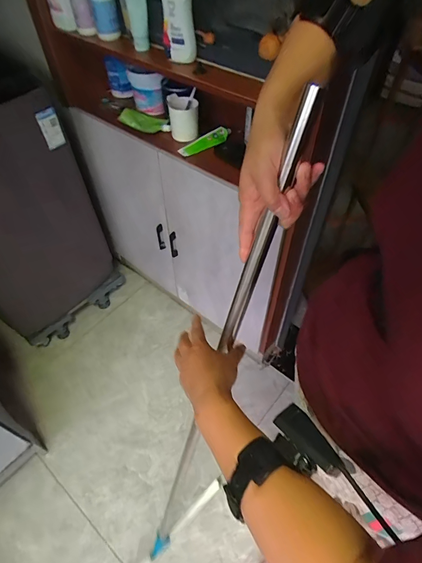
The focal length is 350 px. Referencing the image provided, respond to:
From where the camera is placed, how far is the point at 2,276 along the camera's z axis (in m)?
1.436

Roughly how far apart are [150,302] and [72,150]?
0.727m

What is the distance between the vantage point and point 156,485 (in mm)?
1132

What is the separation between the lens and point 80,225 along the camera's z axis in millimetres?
1506

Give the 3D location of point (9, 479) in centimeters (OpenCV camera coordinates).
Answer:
(-66.3, 65.1, 114.0)

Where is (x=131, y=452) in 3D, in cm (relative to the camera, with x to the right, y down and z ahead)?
(-27.8, 59.5, 120.6)

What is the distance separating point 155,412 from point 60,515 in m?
0.414

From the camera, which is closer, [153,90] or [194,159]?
[194,159]

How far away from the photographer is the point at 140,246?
1526 mm

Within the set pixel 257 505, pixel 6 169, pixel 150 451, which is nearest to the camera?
pixel 257 505

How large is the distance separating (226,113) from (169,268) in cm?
72.6

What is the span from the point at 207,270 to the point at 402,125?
30.96 inches

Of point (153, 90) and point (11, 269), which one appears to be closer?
point (153, 90)

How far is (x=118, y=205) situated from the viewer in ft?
4.578

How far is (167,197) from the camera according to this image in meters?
1.040

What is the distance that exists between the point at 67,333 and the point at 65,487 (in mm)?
576

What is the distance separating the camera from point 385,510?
0.367 m

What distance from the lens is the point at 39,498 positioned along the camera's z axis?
111.7 cm

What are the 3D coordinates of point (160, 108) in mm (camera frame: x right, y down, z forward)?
(-163, -554, 1109)

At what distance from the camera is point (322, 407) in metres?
0.367

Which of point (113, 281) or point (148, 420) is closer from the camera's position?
point (148, 420)

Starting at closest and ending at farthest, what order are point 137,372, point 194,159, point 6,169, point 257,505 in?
point 257,505, point 194,159, point 6,169, point 137,372

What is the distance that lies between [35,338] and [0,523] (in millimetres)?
609
